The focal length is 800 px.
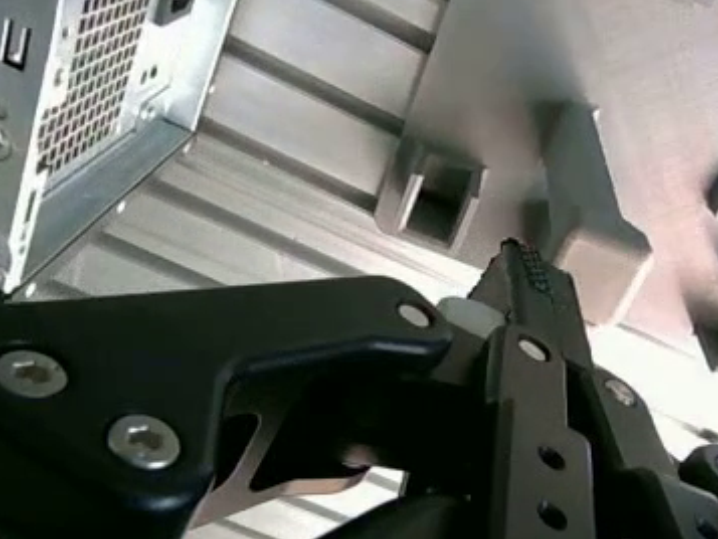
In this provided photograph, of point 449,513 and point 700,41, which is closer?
point 449,513

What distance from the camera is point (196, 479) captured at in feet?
0.250

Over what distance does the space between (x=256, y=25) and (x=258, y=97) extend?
0.103 feet

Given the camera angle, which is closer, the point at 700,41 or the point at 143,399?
the point at 143,399

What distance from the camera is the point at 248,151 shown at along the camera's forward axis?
1.276 feet

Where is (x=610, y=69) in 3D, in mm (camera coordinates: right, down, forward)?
(107, -85, 337)

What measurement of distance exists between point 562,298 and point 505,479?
0.236 ft

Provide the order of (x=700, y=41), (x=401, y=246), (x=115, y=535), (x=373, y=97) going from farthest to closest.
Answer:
(x=401, y=246) > (x=373, y=97) > (x=700, y=41) > (x=115, y=535)

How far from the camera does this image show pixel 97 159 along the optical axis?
31.7 cm

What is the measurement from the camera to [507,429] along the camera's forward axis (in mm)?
95

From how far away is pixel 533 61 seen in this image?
1.120 ft

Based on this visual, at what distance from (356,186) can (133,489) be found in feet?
1.054

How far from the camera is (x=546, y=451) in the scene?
94mm

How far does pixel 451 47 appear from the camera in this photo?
346mm

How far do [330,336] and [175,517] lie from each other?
36 mm

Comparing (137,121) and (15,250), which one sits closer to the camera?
(15,250)

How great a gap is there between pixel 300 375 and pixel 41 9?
0.137 meters

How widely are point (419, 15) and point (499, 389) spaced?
273mm

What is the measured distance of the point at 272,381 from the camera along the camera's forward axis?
0.098 metres

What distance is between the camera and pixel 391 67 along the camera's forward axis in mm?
360

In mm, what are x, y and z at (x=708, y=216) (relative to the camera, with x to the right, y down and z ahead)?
(162, -25, 357)

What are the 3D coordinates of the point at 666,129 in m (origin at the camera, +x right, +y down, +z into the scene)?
(0.135, -0.062, 0.343)

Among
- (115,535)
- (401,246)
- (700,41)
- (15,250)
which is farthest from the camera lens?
(401,246)
